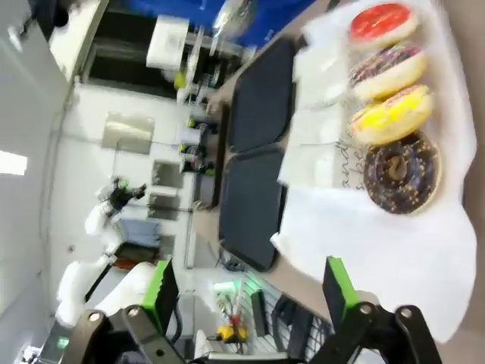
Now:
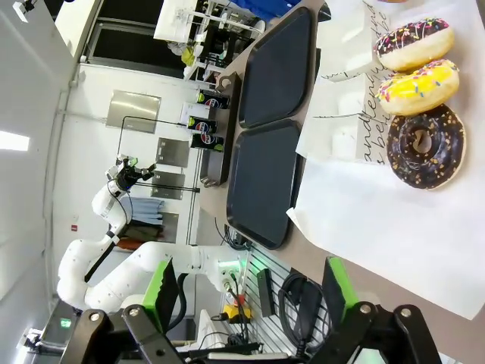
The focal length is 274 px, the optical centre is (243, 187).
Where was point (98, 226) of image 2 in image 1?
[95, 247]
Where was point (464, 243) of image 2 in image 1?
[440, 266]
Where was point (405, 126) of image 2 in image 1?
[380, 153]
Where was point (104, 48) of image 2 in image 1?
[100, 69]
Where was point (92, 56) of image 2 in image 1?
[87, 77]
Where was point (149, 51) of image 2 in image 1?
[143, 73]
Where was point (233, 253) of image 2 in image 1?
[227, 275]
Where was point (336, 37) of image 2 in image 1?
[315, 66]
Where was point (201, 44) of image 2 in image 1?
[193, 68]
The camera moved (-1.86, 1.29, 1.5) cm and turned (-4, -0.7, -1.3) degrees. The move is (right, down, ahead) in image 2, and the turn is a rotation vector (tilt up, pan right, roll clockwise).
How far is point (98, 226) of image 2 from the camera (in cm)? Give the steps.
In image 1: (95, 247)
Lens distortion: too large to triangulate
Depth ≈ 343.4 cm
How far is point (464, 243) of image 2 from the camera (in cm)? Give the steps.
In image 1: (440, 266)
Lens distortion: too large to triangulate
Depth ≈ 19.8 cm
